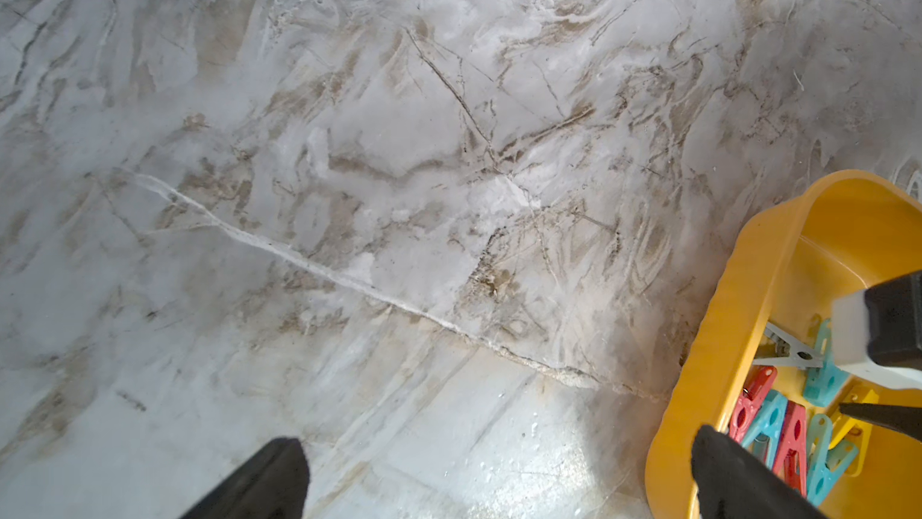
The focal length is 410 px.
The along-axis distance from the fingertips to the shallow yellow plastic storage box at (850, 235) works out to 18.9 cm.
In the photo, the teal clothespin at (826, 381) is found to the right of the gripper.
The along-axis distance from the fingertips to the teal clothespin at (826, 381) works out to 13.8 cm.
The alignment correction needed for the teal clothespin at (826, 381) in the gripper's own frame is 22.1 cm right and 12.6 cm down.
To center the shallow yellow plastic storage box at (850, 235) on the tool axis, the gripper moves 24.6 cm right and 4.9 cm down.
